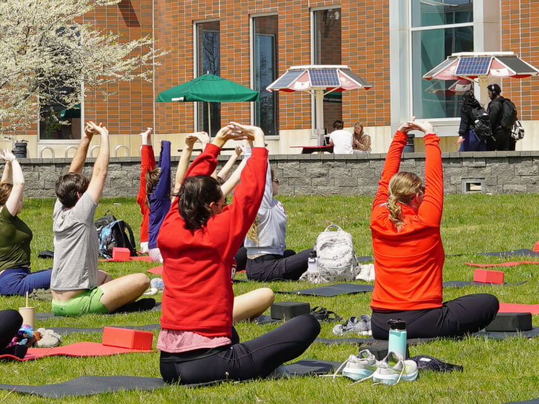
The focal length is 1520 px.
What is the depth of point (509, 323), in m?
9.406
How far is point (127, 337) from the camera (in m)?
9.102
